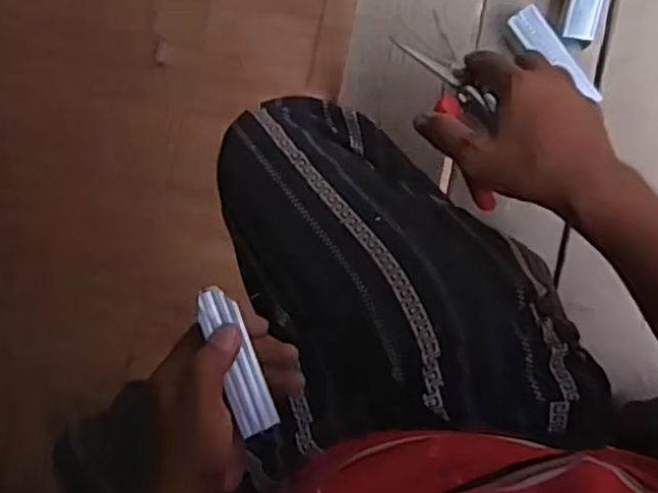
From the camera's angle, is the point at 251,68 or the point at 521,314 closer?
the point at 521,314

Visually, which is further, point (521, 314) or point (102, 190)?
point (102, 190)

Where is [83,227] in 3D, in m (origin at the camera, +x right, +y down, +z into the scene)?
(-0.916, -0.072, 2.463)

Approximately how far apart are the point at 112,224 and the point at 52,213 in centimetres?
21.7

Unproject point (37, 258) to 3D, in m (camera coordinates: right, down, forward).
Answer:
(-1.073, 0.045, 2.406)

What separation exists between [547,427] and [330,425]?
0.527ft

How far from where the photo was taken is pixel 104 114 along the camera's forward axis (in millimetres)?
2375

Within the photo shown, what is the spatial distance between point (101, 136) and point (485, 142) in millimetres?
2126

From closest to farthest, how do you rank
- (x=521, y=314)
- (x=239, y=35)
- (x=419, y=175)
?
(x=521, y=314), (x=419, y=175), (x=239, y=35)

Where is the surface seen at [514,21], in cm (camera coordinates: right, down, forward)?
(16.4, -20.1, 63.4)

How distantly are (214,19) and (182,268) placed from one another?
2.956 feet

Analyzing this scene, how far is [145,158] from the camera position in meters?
2.421

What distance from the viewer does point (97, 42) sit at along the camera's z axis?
7.685ft

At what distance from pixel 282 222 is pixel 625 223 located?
26.4 cm

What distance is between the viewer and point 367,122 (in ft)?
2.149

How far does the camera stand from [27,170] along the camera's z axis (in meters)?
2.318

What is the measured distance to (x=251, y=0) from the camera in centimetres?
227.0

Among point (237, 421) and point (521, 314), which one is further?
point (521, 314)

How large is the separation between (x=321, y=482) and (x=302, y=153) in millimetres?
279

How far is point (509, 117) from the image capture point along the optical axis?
19.21 inches

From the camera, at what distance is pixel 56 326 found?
245.8 cm

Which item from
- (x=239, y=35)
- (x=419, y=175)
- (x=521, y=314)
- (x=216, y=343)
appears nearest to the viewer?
(x=216, y=343)

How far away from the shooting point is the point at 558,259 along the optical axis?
0.657 meters
